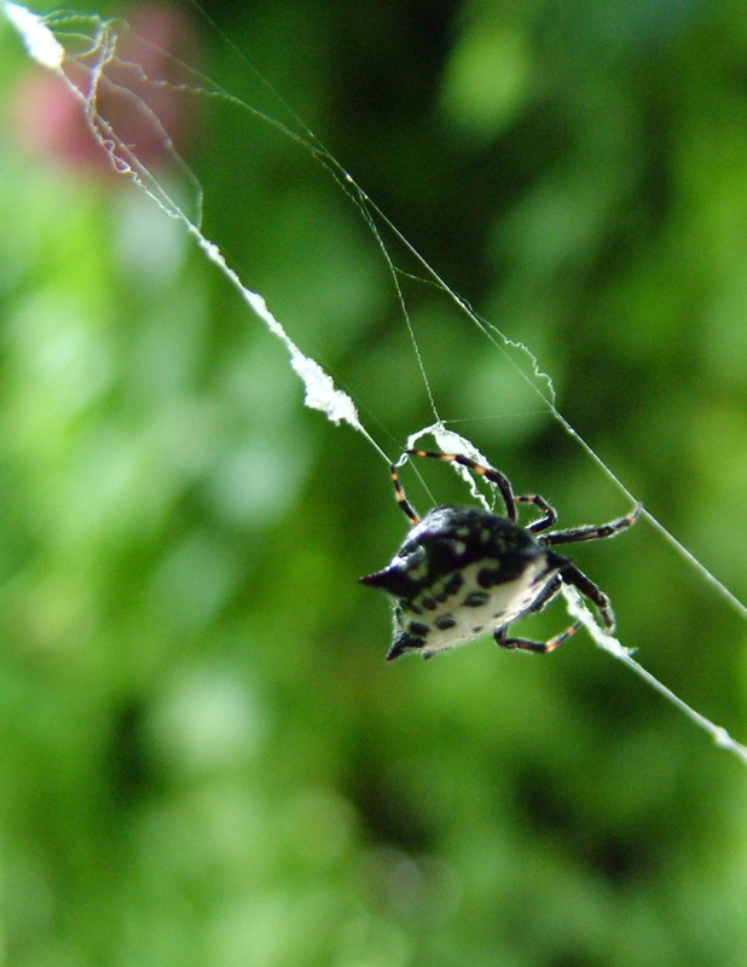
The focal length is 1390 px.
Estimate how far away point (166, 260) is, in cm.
9.9
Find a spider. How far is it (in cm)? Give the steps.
Location: (481, 571)
Opposite edges: (363, 583), (633, 522)
Size in pixels = √((633 − 363)² + (583 − 522)²) = 277 px
Real size ≈ 1.4 cm
Depth = focal length × real size ÷ size in pixels = 1390 × 1.4 ÷ 277 = 7.0 cm
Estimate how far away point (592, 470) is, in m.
0.099
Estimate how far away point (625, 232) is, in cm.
9.4
